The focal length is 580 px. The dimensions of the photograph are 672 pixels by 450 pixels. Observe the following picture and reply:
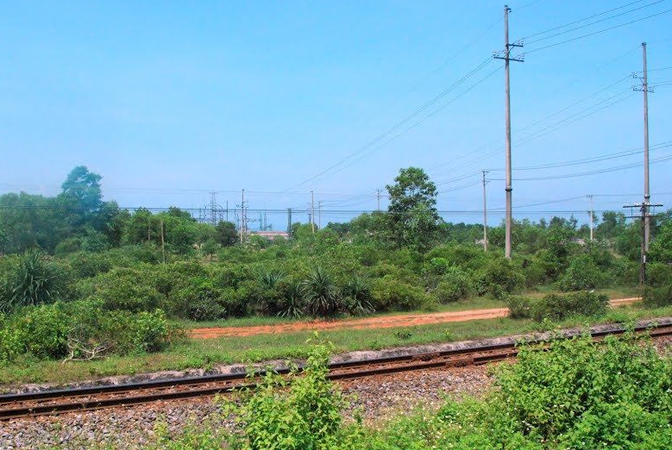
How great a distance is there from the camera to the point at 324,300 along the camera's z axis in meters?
20.8

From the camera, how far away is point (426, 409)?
348 inches

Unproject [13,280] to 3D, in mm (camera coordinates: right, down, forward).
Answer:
(-9766, 1686, 17082)

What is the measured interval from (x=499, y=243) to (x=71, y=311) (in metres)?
43.7

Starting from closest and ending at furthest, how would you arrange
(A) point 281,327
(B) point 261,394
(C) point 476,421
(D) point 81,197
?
(B) point 261,394 < (C) point 476,421 < (A) point 281,327 < (D) point 81,197

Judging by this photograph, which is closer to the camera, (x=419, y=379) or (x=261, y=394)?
(x=261, y=394)

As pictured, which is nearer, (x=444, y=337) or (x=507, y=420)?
(x=507, y=420)

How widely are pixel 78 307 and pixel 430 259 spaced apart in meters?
20.6

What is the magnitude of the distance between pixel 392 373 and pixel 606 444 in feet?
18.6

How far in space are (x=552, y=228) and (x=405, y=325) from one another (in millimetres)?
21622

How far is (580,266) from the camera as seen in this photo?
2951cm

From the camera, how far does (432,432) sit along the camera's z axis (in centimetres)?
682

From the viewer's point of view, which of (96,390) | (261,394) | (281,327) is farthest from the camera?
(281,327)

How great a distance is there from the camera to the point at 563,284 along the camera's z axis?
93.8 ft

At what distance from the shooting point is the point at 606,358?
7.35m

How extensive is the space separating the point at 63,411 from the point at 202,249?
28.3 meters

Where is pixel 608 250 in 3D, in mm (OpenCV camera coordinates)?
(19199, 1826, 42683)

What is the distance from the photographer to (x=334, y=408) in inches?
224

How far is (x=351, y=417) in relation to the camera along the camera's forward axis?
9178 mm

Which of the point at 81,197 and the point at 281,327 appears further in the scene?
the point at 81,197

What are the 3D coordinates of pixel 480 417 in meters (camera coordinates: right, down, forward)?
(1.72, 2.30, 7.07)

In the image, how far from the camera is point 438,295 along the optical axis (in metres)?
25.3

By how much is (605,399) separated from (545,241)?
107 ft
